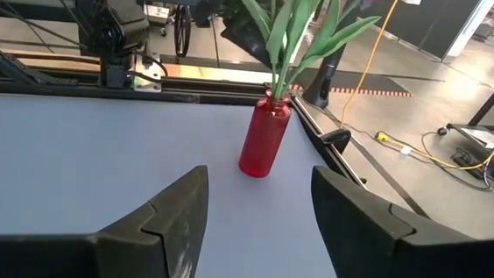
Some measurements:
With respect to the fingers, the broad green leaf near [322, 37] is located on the right.
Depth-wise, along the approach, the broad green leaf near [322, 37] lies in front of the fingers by 10 in.
